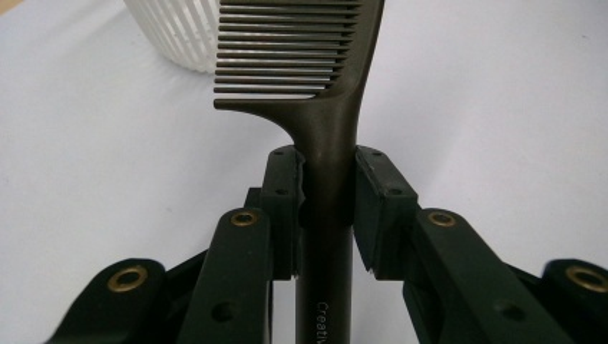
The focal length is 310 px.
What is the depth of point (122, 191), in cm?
18.2
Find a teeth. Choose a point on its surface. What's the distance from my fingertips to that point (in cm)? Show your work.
Where the fingertips would meet: pixel (332, 177), depth: about 11.2 cm
Teeth: pixel (286, 39), depth: about 9.0 cm
Ahead = object depth - fingertip depth = 9.0 - 11.2 = -2.2 cm
Right of the fingertips: about -1.5 cm
Down from the fingertips: about -4.1 cm
Straight-line distance = sqrt(ahead^2 + right^2 + down^2) = sqrt((-2.2)^2 + (-1.5)^2 + (-4.1)^2) = 4.9 cm
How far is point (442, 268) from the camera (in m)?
0.059
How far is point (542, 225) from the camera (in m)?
0.171
